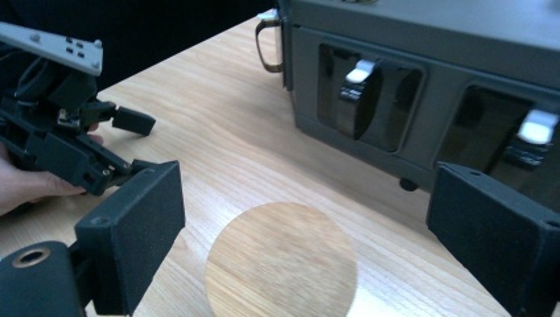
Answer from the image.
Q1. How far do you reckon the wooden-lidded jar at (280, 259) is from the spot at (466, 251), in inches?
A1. 2.5 inches

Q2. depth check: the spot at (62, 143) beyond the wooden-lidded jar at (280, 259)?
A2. Yes

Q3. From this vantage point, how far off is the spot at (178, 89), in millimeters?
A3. 367 millimeters

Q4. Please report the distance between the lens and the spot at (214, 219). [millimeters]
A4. 219 millimeters

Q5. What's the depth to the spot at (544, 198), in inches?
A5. 6.4 inches

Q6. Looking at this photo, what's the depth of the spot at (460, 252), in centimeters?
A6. 8.4 centimeters

